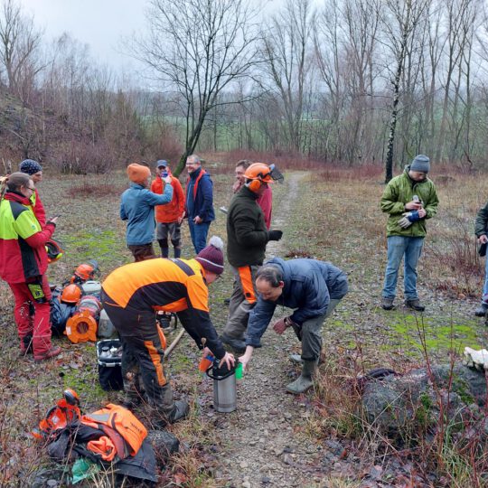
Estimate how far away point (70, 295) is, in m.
5.473
